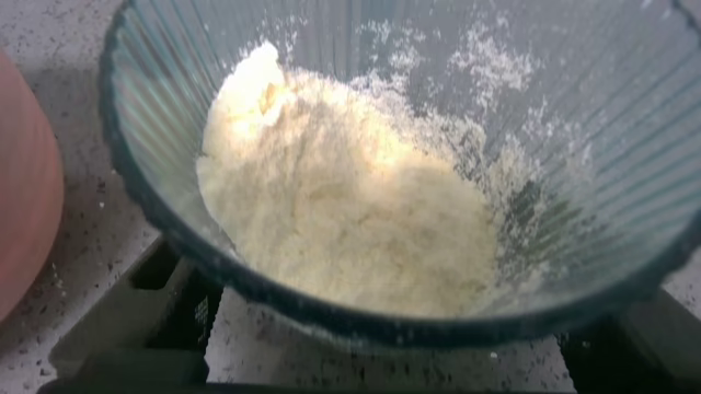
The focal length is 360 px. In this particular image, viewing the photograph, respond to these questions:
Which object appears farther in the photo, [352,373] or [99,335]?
[352,373]

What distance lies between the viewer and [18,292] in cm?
10.8

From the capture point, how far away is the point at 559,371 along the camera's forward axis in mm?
125

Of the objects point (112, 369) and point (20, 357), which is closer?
point (112, 369)

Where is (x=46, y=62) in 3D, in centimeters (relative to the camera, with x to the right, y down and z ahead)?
(-16.3, -7.4, 19.0)

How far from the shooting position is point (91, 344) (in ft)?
0.211

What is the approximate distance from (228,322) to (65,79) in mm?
160

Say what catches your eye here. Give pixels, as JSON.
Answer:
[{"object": "powder", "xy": [341, 208]}]

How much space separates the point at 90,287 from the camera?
13.4 cm

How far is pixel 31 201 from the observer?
102 millimetres

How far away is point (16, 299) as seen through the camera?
0.110 meters

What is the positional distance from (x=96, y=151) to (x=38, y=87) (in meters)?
0.059

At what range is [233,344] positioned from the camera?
0.125 meters

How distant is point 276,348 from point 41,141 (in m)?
0.100

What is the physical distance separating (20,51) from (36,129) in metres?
0.138

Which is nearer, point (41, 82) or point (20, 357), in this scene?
point (20, 357)

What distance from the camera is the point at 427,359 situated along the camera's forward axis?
0.416ft

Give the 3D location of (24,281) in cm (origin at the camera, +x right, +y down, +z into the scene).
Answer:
(-10.0, 2.5, 10.8)
